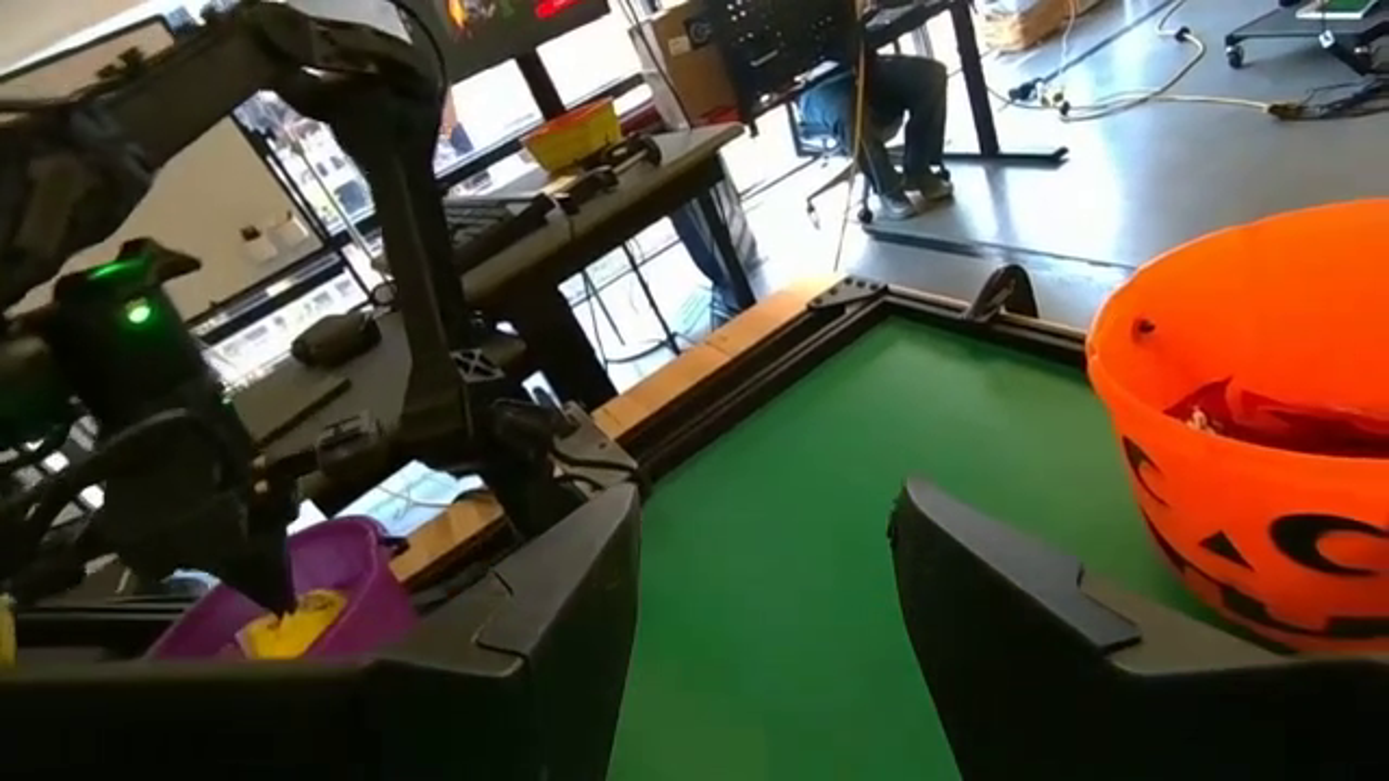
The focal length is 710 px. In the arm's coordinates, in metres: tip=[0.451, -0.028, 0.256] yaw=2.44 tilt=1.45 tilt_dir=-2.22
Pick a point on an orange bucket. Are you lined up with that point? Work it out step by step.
Orange bucket: pixel (1251, 311)
Going straight down, the gripper lands: below the image
Offset right in the image ≈ 0.209 m
Offset up in the image ≈ 0.229 m
Image right, in the arm's axes = (cos(yaw), sin(yaw)) = (cos(2.44), sin(2.44)) = (-0.764, 0.645)
Image up, in the arm's axes = (-sin(yaw), cos(yaw)) = (-0.645, -0.764)
Move = offset right · image right + offset up · image up = 0.209 · (-0.764, 0.645) + 0.229 · (-0.645, -0.764) = (-0.307, -0.040) m
Target = tip + move = (0.451, -0.028) + (-0.307, -0.040) = (0.144, -0.068) m
Distance to move = √((-0.307)² + (-0.040)²) = 0.310 m
Lined up (within 0.02 m)? 0.310 ≥ 0.02, so no
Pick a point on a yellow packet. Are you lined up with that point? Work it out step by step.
Yellow packet: pixel (272, 638)
Going straight down, the gripper lands: below the image
Offset right in the image ≈ -0.352 m
Offset up in the image ≈ 0.211 m
Image right, in the arm's axes = (cos(yaw), sin(yaw)) = (cos(2.44), sin(2.44)) = (-0.764, 0.645)
Image up, in the arm's axes = (-sin(yaw), cos(yaw)) = (-0.645, -0.764)
Move = offset right · image right + offset up · image up = -0.352 · (-0.764, 0.645) + 0.211 · (-0.645, -0.764) = (0.133, -0.388) m
Target = tip + move = (0.451, -0.028) + (0.133, -0.388) = (0.584, -0.416) m
Distance to move = √(0.133² + (-0.388)²) = 0.410 m
Lined up (within 0.02 m)? 0.410 ≥ 0.02, so no
